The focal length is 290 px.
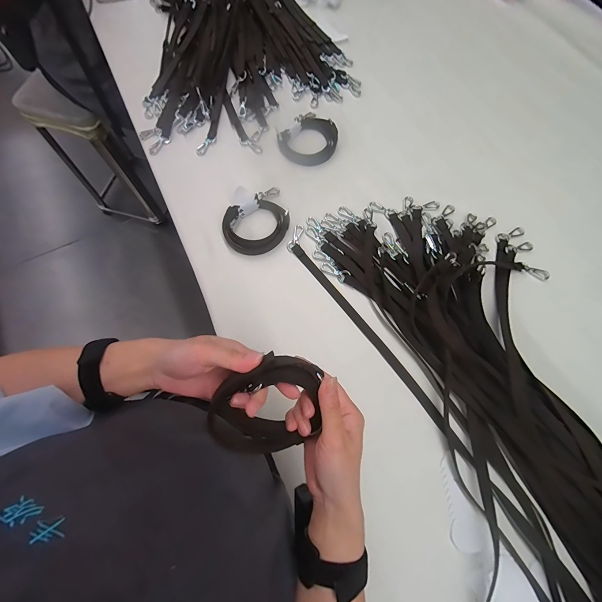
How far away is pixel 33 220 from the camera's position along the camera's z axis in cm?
167.2

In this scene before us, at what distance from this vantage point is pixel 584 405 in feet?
2.898

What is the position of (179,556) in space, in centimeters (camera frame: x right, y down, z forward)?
(-8.7, 18.4, 21.0)

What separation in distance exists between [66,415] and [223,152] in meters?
0.542

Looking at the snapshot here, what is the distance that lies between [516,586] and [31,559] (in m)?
0.550

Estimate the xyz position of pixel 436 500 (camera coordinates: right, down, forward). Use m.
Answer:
(0.197, 0.290, 0.425)

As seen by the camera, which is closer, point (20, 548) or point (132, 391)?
point (20, 548)

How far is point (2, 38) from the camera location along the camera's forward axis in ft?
2.712

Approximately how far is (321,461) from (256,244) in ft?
1.270

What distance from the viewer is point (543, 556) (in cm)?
40.5

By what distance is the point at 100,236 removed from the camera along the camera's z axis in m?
1.536

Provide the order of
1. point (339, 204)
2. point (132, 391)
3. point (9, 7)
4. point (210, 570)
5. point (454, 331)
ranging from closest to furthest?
point (210, 570) → point (132, 391) → point (454, 331) → point (339, 204) → point (9, 7)

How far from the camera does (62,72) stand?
0.898 meters

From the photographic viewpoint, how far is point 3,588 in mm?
145

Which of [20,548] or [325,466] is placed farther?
[325,466]

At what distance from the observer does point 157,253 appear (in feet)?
5.160

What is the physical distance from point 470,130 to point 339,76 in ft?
1.253

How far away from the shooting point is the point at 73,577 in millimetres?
166

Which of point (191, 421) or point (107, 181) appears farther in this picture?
point (107, 181)

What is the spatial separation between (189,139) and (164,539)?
686 millimetres

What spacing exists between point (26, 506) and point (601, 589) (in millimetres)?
660

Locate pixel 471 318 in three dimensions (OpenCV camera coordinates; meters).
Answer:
(0.281, 0.029, 0.481)

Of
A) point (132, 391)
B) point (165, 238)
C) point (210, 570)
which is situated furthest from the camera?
point (165, 238)
